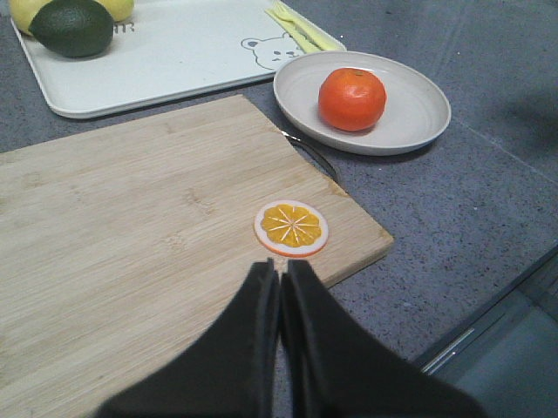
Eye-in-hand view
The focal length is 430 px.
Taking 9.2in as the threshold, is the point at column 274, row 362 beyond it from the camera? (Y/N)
N.
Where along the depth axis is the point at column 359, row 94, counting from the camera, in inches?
16.8
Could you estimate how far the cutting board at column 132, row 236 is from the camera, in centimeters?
31.0
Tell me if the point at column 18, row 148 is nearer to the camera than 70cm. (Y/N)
Y.
